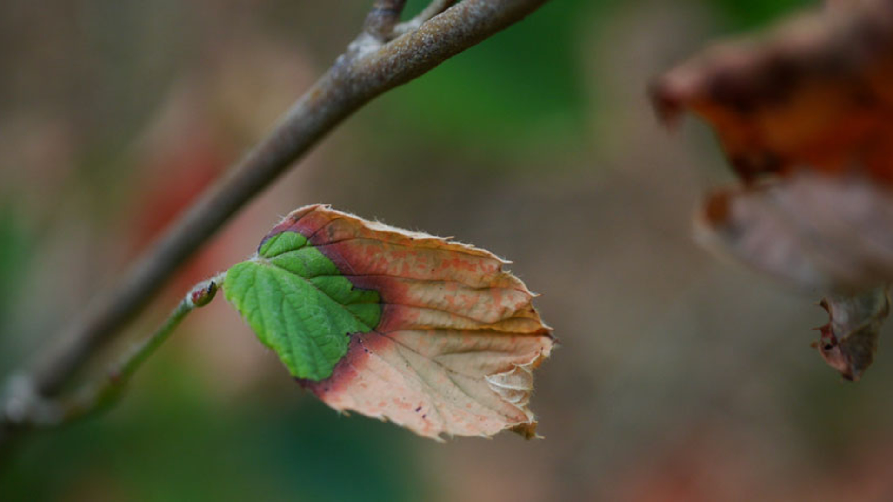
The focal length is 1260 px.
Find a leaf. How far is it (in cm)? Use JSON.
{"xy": [395, 322], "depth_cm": 21.9}
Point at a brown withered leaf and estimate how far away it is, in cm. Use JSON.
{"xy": [853, 330], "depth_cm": 19.4}
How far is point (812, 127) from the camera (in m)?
0.176
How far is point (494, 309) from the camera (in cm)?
21.6
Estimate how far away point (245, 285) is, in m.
0.209
